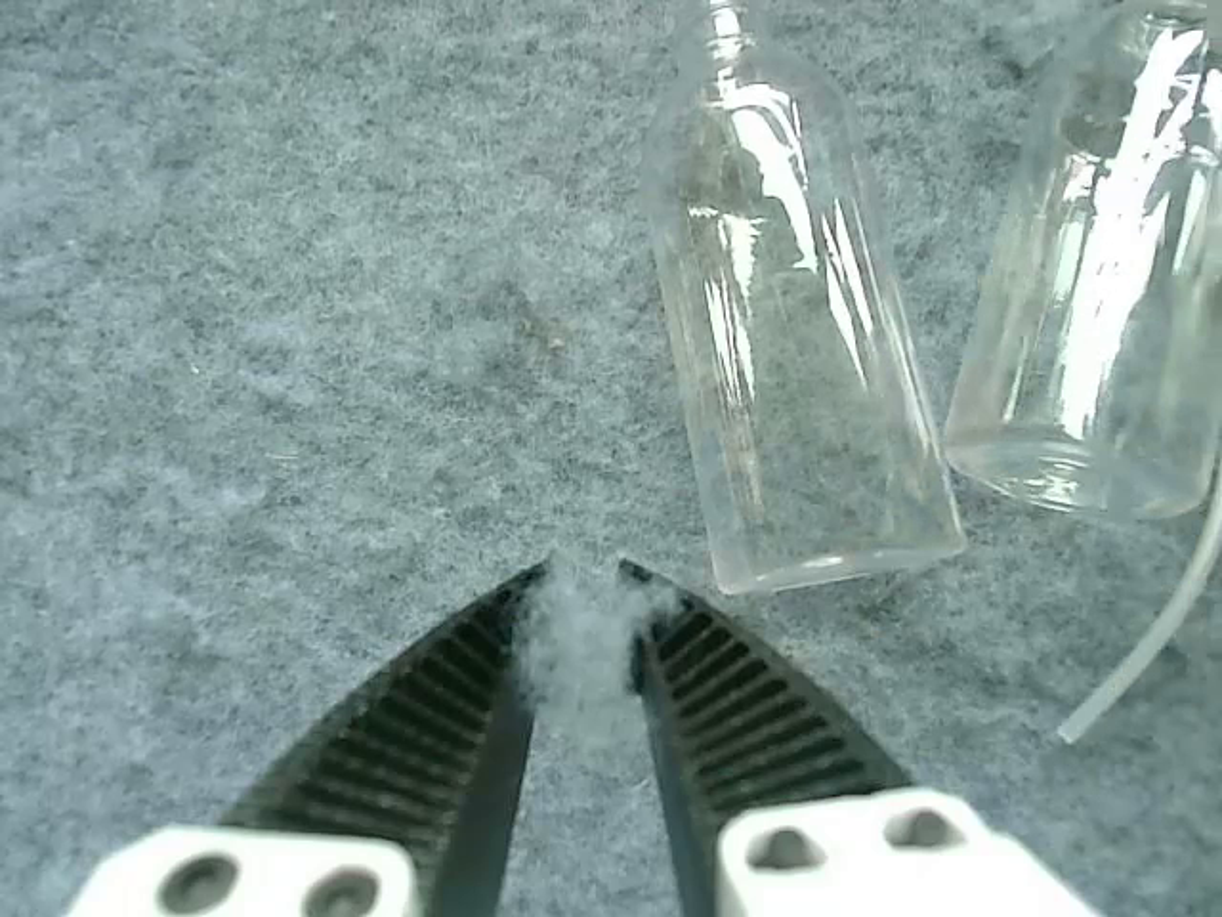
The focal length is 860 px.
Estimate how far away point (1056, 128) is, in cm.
18.7
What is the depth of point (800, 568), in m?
0.168
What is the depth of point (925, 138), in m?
0.188
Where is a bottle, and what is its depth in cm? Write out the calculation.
Position in the image: (816, 453)
Endpoints: (664, 311), (889, 268)
Span in pixels = sqrt((889 - 664)**2 + (311 - 268)**2) = 229 px
True span ~ 4.8 cm
Distance from the camera = focal length * true span / span in pixels = 860 * 4.8 / 229 = 18.0 cm
